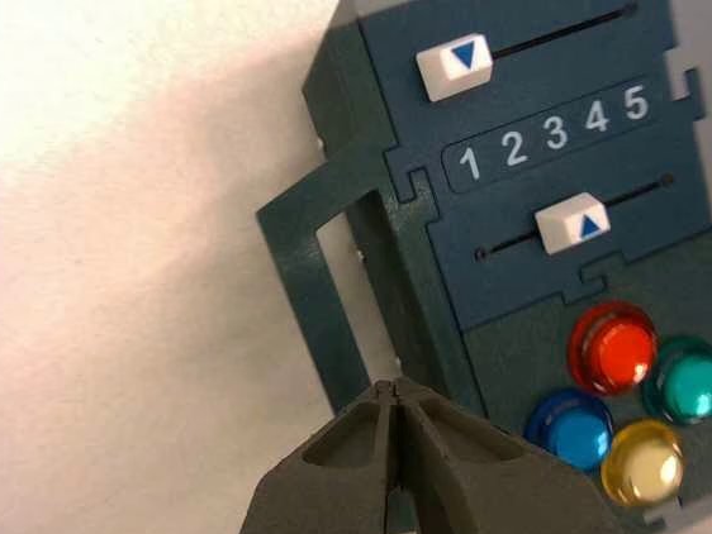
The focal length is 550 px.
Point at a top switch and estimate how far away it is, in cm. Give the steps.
Position in the image: (457, 62)
Endpoints: (423, 78), (491, 54)
Size in the image = √((491 - 423)² + (78 - 54)²) = 72 px
Real size ≈ 2.0 cm
Depth = focal length · real size / size in the image = 550 · 2.0 / 72 = 15.3 cm
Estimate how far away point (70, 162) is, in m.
0.228
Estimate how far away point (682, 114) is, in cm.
18.4
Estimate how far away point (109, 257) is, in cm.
23.7
